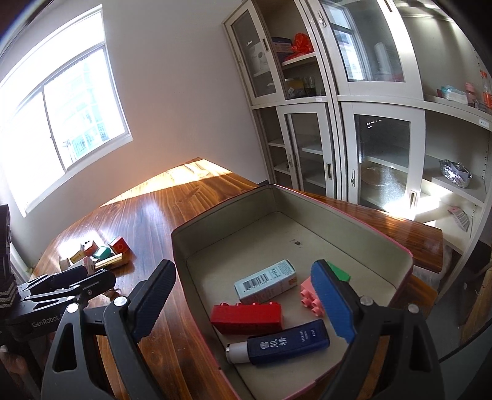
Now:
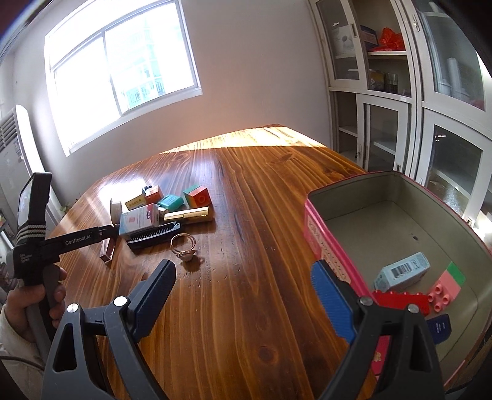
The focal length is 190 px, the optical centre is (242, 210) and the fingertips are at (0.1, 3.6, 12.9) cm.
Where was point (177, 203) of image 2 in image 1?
[106, 252]
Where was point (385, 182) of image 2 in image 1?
[263, 197]
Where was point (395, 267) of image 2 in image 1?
[248, 280]
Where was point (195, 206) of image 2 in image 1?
[116, 253]
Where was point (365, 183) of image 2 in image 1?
[240, 204]
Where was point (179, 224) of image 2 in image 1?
[104, 270]
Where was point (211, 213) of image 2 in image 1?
[126, 257]
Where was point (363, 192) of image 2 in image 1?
[243, 211]
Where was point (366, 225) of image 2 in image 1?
[244, 243]
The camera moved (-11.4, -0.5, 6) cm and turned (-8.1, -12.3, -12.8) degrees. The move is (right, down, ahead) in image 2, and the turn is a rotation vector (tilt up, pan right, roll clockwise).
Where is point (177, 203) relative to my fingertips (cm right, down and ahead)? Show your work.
In image 1: (106, 252)
Lens distortion: too large to triangulate
Depth ~ 35.0 cm
Right of the camera ~ -12.3 cm
Down from the camera ~ -1.4 cm
From the fingertips = (right, down, depth) - fingertips = (-12.3, -1.4, 35.0) - (0.1, 3.6, 12.9) = (-12.4, -5.0, 22.1) cm
Between the fingers? no
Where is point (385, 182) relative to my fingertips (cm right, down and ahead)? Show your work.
In image 1: (263, 197)
Lens distortion: too large to triangulate
Depth ~ 22.6 cm
Right of the camera ~ 21.7 cm
Down from the camera ~ -4.2 cm
From the fingertips = (right, down, depth) - fingertips = (21.7, -4.2, 22.6) - (0.1, 3.6, 12.9) = (21.6, -7.8, 9.7) cm
Between the fingers? no
